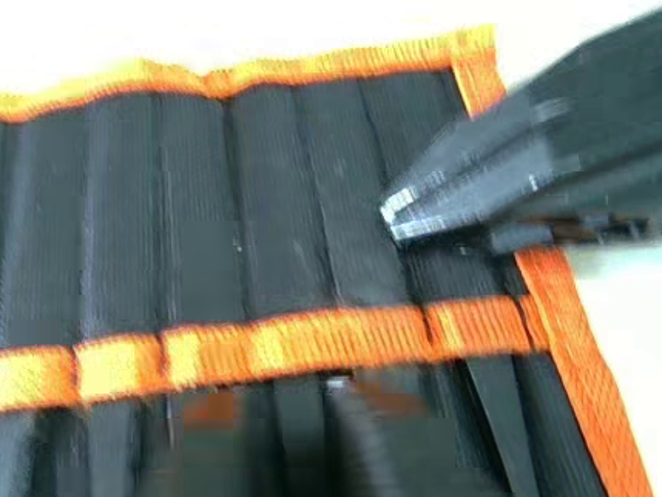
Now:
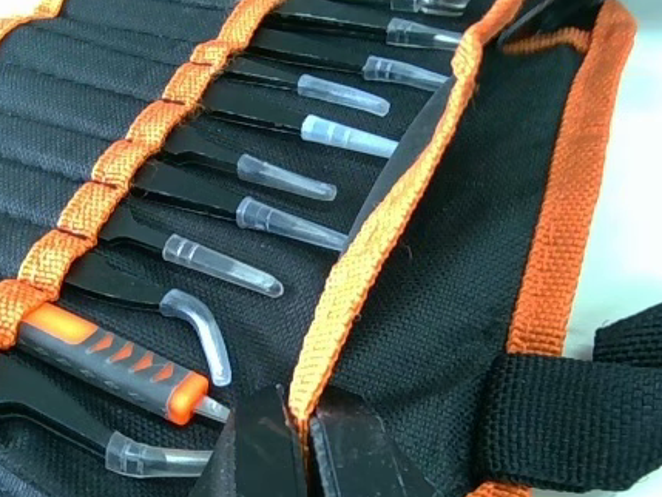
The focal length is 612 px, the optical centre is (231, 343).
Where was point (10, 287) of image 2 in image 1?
out of view
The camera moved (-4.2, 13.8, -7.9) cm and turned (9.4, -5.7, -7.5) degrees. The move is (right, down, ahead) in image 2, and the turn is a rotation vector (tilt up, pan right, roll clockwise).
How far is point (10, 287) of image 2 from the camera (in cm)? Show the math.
Same point in image 1: out of view, so can't triangulate
Depth ≈ 12.0 cm
